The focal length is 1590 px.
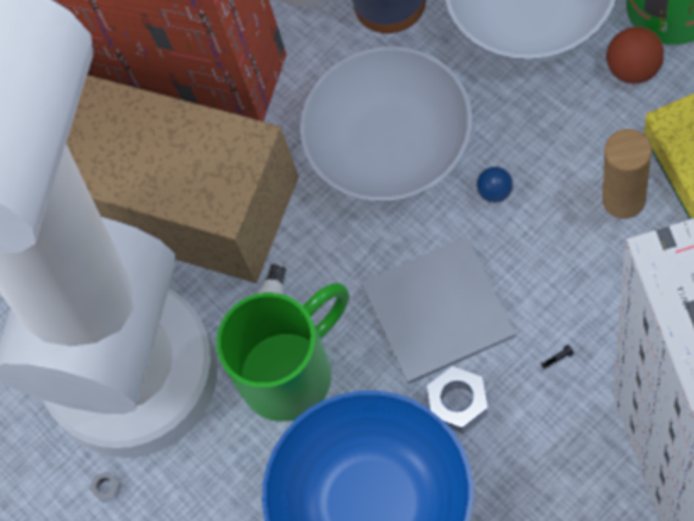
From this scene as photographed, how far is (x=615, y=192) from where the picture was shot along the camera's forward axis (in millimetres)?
1141

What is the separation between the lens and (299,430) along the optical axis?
1117 mm

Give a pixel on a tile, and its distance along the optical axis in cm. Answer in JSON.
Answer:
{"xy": [438, 309], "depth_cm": 116.3}

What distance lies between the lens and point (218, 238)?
112.7 centimetres

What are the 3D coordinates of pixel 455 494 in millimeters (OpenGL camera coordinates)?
(74, -161, -1096)

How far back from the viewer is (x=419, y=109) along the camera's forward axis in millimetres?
1230

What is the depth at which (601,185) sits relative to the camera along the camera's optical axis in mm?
1191

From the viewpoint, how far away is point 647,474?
107.6 centimetres

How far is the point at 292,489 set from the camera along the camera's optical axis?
3.665ft

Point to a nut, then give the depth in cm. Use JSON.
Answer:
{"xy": [458, 382], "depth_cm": 113.3}

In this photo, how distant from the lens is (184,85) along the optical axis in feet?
3.994

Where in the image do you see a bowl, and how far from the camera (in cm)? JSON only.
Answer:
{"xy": [367, 494], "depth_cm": 112.1}
